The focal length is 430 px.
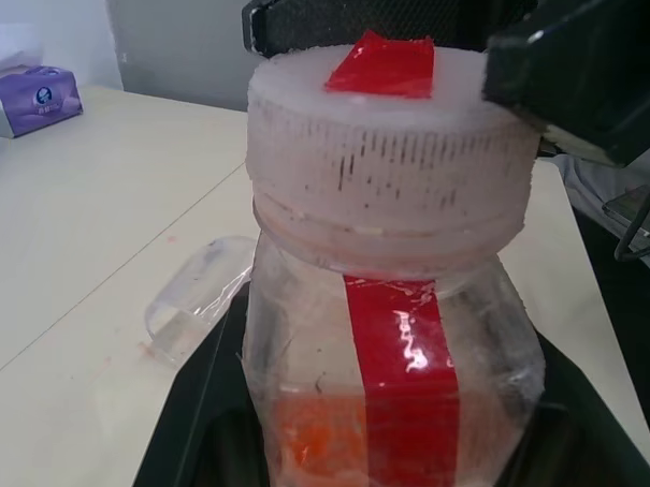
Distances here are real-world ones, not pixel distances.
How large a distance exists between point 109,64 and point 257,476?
90.8 cm

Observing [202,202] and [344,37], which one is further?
[202,202]

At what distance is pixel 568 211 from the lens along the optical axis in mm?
488

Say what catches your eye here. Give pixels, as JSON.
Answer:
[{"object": "wine glass", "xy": [199, 305]}, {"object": "bottle", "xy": [391, 342]}]

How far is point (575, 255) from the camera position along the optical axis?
383mm

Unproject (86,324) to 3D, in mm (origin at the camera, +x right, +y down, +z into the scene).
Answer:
(-167, 57, 294)

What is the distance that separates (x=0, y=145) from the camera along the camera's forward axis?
536 millimetres

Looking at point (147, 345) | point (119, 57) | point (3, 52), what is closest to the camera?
point (147, 345)

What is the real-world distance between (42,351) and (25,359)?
1.0 cm

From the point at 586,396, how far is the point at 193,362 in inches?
2.35

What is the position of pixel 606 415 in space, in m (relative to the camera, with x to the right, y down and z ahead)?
(0.041, 0.025, 0.061)

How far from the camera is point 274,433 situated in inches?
2.40

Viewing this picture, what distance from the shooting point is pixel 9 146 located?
0.54 m

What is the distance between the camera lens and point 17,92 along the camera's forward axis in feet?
1.79

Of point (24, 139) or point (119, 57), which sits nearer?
point (24, 139)

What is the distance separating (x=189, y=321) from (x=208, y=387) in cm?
25.4

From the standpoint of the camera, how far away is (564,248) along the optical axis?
0.40 m

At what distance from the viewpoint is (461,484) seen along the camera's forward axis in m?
0.06
